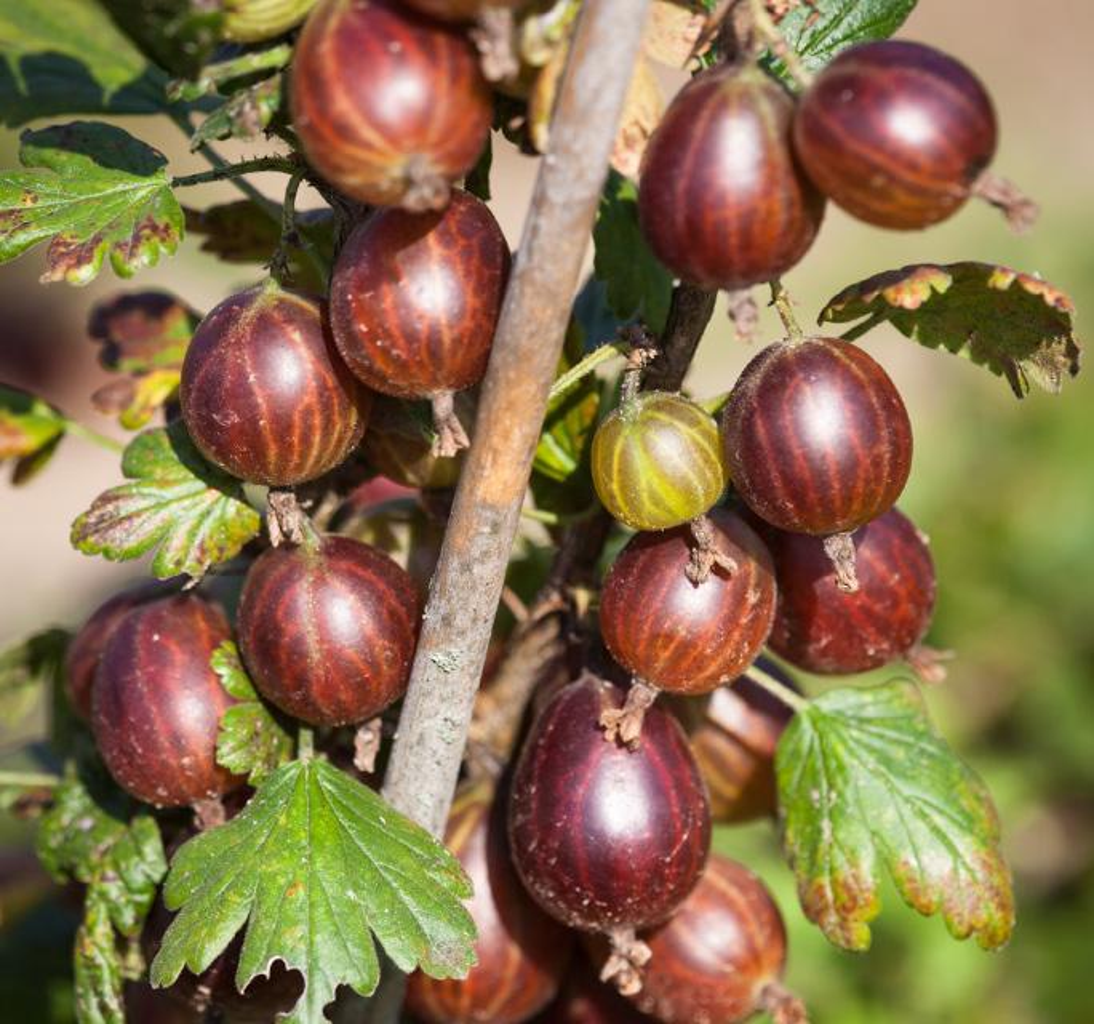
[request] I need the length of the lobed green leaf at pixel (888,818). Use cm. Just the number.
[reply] 3.4
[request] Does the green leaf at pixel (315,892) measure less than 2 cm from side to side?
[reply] No.
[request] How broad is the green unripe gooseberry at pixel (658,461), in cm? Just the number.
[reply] 1.4
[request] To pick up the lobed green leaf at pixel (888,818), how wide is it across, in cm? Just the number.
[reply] 2.3
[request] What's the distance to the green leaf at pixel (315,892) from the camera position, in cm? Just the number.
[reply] 21.1
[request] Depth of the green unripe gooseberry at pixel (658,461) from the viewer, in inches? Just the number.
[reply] 8.0
